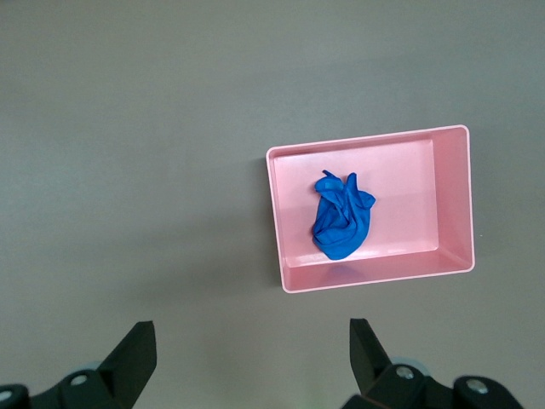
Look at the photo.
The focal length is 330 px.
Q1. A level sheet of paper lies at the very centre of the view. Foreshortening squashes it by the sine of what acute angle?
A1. 82°

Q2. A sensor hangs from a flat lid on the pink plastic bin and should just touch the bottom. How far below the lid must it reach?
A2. 0.084 metres

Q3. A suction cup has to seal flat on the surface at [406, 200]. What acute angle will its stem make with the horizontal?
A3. 89°

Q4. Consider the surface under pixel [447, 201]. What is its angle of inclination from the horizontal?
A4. 81°

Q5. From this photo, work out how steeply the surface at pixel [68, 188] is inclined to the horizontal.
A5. 0°

